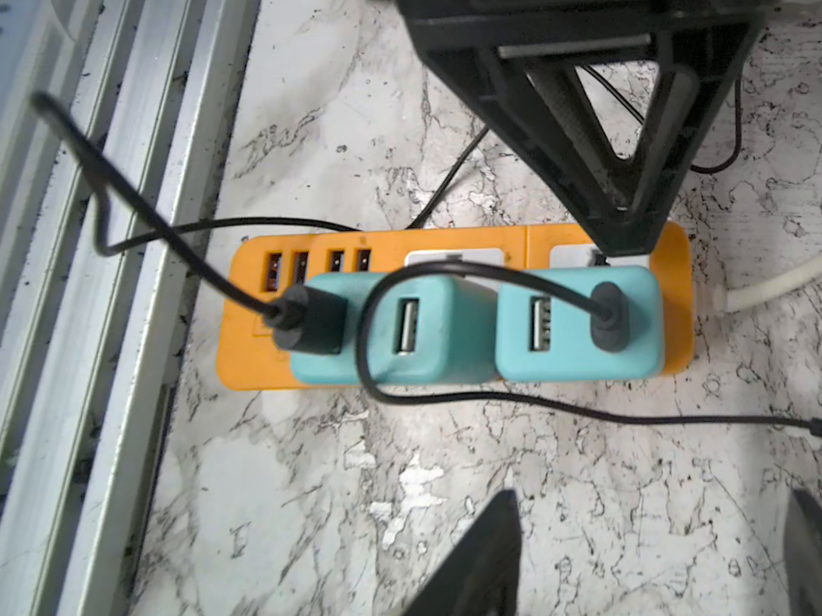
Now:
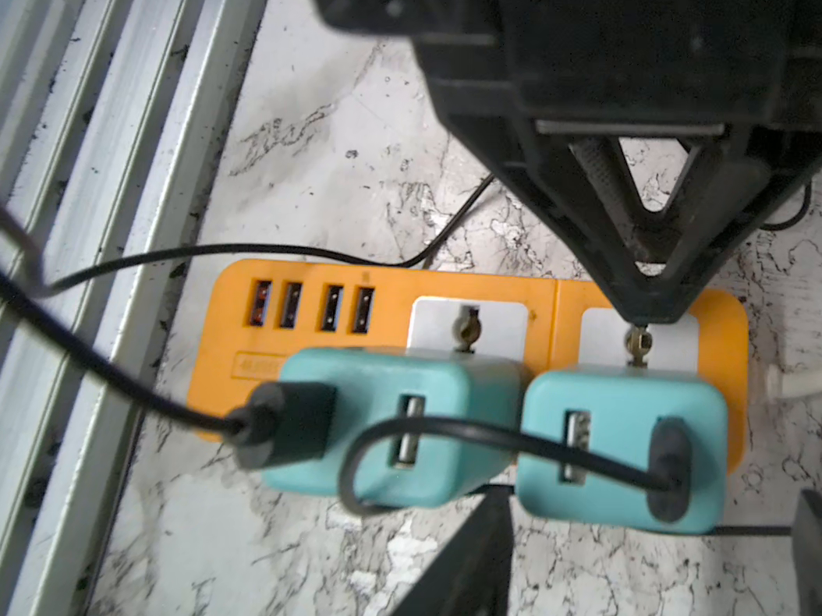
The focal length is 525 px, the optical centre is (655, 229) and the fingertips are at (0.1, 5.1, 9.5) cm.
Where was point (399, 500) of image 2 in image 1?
[404, 379]
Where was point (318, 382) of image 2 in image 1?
[333, 293]
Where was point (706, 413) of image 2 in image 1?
[641, 285]
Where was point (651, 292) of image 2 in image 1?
[623, 222]
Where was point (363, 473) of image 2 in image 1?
[374, 356]
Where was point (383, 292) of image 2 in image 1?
[378, 251]
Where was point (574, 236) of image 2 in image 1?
[548, 169]
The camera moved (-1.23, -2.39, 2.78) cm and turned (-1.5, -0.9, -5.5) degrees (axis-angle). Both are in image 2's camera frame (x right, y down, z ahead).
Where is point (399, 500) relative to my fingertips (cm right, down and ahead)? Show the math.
Match in image 1: (404, 379)
Lens distortion: small
Without the rotation = (404, 379) rotated by (1.5, 0.9, 5.5) degrees = (403, 339)
Shift in y = 339 - 500 = -161 px
Pixels from centre = 339 - 229 = 110 px
Depth = (focal length · move down - pixels from centre · move ahead) / shift = (525 · (-2.39) - 110 · 2.78) / (-161) = (-1254.75 - 305.8) / (-161) = -1560.55 / (-161) = 9.7 cm
Right of the camera ≈ -4.7 cm
Down from the camera ≈ 4.7 cm
Offset = (right, down, depth) - fingertips = (-4.7, 4.7, 9.7) - (0.1, 5.1, 9.5) = (-4.8, -0.4, 0.2) cm
Between the fingers? maybe
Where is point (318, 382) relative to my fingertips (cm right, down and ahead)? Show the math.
Match in image 1: (333, 293)
Lens distortion: small
Without the rotation = (333, 293) rotated by (1.5, 0.9, 5.5) degrees = (341, 248)
Shift in y = 248 - 382 = -134 px
Pixels from centre = 248 - 229 = 19 px
Depth = (focal length · move down - pixels from centre · move ahead) / shift = (525 · (-2.39) - 19 · 2.78) / (-134) = (-1254.75 - 52.82) / (-134) = -1307.57 / (-134) = 9.8 cm
Right of the camera ≈ -6.3 cm
Down from the camera ≈ 2.6 cm
Offset = (right, down, depth) - fingertips = (-6.3, 2.6, 9.8) - (0.1, 5.1, 9.5) = (-6.4, -2.5, 0.3) cm
Between the fingers? no
